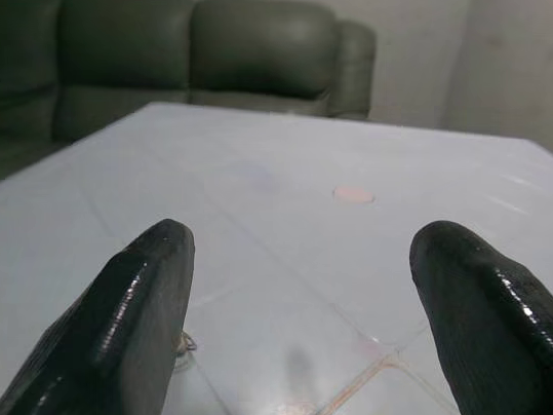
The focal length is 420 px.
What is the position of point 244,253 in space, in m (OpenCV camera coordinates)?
(-0.027, 0.039, 0.349)

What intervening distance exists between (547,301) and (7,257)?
1.150 ft

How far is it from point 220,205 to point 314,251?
12.1 cm

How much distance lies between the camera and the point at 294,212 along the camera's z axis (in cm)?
43.5

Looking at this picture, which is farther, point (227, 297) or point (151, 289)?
point (227, 297)

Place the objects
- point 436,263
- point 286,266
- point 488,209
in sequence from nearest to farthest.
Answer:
point 436,263
point 286,266
point 488,209

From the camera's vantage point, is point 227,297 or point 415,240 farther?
point 227,297

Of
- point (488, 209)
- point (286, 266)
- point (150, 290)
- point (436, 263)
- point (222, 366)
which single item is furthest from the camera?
point (488, 209)

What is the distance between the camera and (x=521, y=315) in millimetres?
64

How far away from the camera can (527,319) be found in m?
0.06

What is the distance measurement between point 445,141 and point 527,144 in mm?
172

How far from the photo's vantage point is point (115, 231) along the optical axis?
36.3cm

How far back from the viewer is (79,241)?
343mm

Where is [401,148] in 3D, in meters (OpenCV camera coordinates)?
(0.244, -0.114, 0.817)

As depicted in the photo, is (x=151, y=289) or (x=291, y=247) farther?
(x=291, y=247)

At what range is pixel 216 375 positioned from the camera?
0.748 ft

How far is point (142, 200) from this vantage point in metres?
0.43

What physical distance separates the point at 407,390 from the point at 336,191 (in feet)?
0.96

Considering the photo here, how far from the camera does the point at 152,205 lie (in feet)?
1.37

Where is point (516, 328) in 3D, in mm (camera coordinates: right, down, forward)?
(37, 18, 63)

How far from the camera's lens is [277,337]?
26.0cm

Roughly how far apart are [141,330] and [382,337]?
0.23 metres

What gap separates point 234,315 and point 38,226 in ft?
0.68
